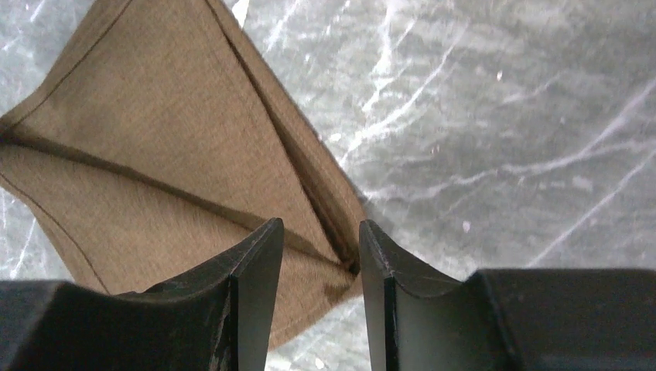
Along the camera's viewing axis, the spot at pixel (534, 86) is 0.153 m out.
The camera's distance to the spot at pixel (129, 110) comes out to 0.239 m.
The estimated depth of the spot at pixel (337, 338) from the camera is 0.210 m.
Comparing the spot at pixel (589, 193) with the spot at pixel (415, 272), the nearer to the camera is the spot at pixel (415, 272).
